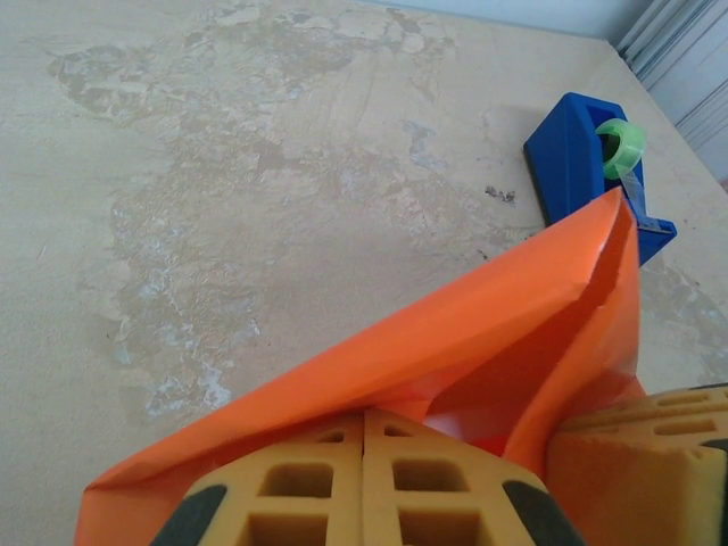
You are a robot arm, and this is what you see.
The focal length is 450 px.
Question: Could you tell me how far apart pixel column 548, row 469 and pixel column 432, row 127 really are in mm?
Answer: Approximately 350 millimeters.

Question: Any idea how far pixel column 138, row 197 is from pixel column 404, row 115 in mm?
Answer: Approximately 238 millimeters.

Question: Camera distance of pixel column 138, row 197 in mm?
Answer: Approximately 283 millimeters.

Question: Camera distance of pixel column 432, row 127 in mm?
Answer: Approximately 405 millimeters.

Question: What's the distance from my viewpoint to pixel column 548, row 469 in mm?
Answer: Approximately 104 millimeters.

